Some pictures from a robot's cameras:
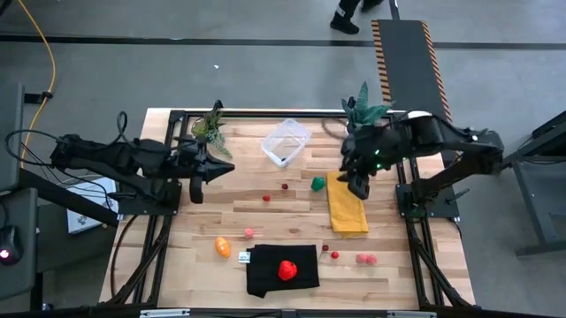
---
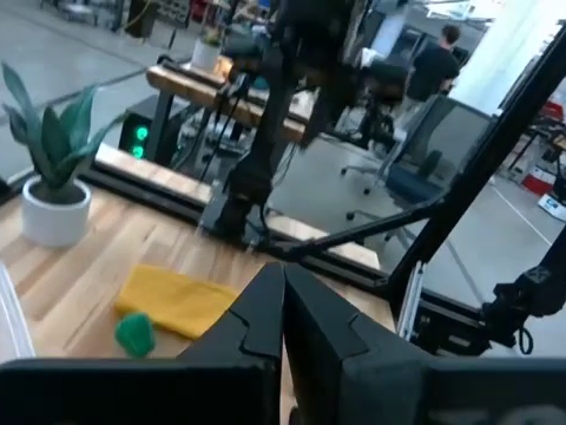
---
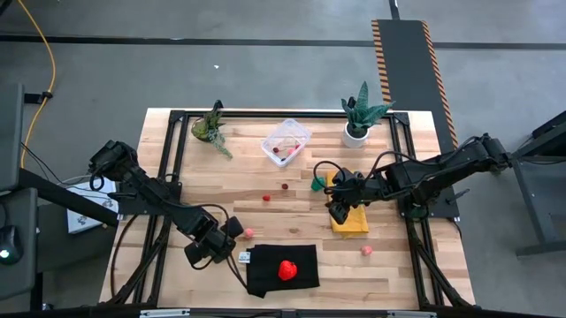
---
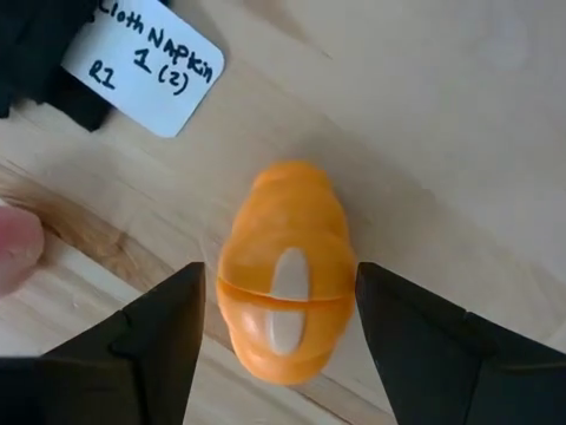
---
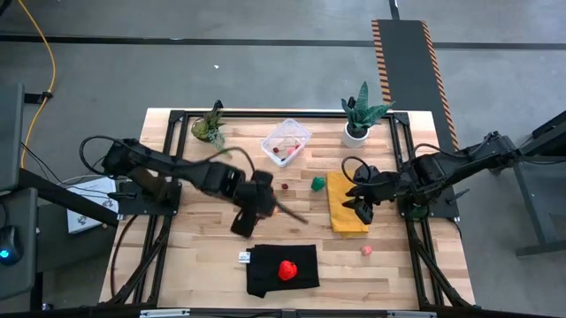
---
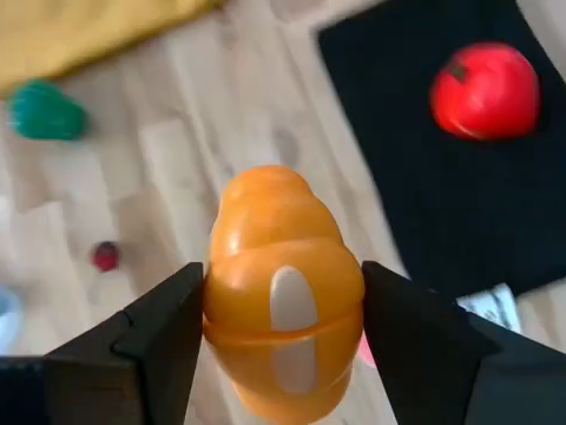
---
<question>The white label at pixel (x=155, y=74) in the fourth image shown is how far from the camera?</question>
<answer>about 12.4 cm</answer>
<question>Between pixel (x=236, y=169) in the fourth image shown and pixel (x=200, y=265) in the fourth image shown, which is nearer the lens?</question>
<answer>pixel (x=200, y=265) in the fourth image shown</answer>
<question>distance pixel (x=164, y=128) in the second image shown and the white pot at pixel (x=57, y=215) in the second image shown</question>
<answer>about 162.2 cm</answer>
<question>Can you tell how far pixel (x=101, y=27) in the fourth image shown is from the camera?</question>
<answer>about 11.9 cm</answer>
